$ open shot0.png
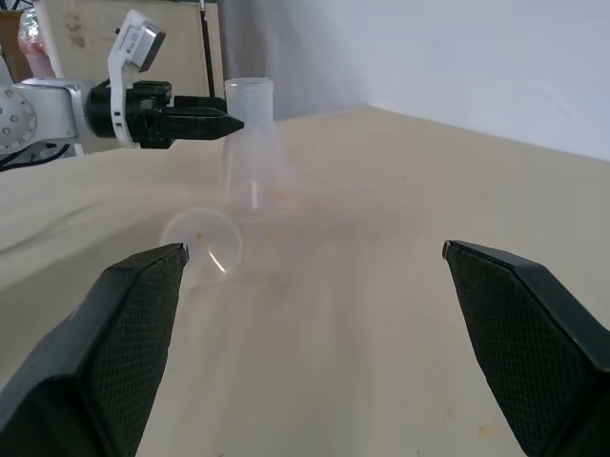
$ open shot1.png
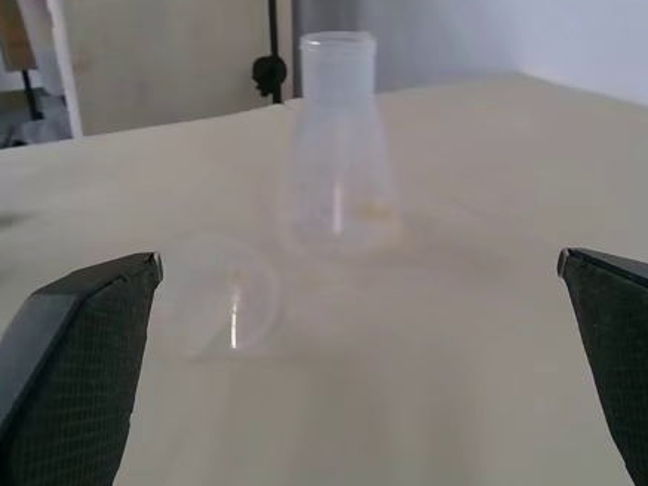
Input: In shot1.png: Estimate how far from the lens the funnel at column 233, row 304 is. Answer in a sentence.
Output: Along the camera's viewing axis, the funnel at column 233, row 304 is 30.7 centimeters out.
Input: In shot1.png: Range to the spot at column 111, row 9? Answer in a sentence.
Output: Relative to the camera, the spot at column 111, row 9 sits at a depth of 86.0 centimeters.
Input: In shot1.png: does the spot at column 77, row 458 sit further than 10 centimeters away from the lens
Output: no
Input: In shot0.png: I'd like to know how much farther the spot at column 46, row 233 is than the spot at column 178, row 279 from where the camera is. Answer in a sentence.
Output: Relative to the camera, the spot at column 46, row 233 is deeper than the spot at column 178, row 279 by 25.9 centimeters.
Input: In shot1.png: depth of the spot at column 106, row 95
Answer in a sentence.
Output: The camera sees the spot at column 106, row 95 at a depth of 90.3 centimeters.
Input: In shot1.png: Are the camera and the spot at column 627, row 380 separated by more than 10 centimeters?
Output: no
